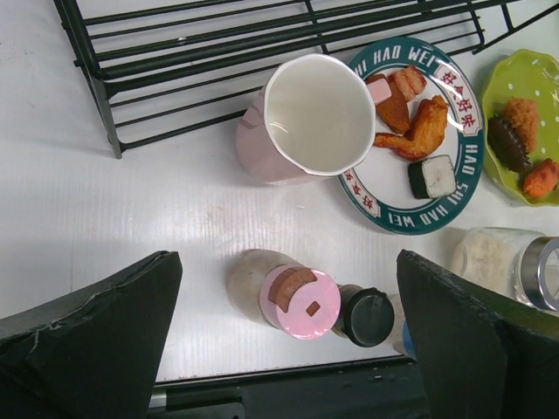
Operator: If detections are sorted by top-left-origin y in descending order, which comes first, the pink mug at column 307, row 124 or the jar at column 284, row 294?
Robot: the jar
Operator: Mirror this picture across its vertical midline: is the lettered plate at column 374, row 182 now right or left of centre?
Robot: left
